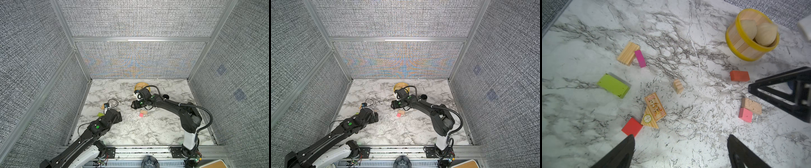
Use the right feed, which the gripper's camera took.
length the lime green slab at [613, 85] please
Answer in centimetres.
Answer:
I'd say 6.4 cm.
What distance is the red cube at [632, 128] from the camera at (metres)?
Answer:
0.200 m.
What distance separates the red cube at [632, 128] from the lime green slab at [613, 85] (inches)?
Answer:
Roughly 4.0 in in a straight line.
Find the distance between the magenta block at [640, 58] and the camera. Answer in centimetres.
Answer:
Estimated at 23.2 cm.
